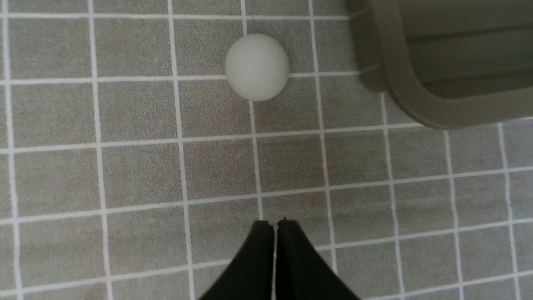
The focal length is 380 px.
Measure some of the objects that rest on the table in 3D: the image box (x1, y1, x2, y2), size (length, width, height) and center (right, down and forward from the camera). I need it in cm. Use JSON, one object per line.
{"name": "white ball", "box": [225, 34, 289, 101], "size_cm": [3.7, 3.5, 3.4], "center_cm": [-0.7, -4.9, 23.5]}

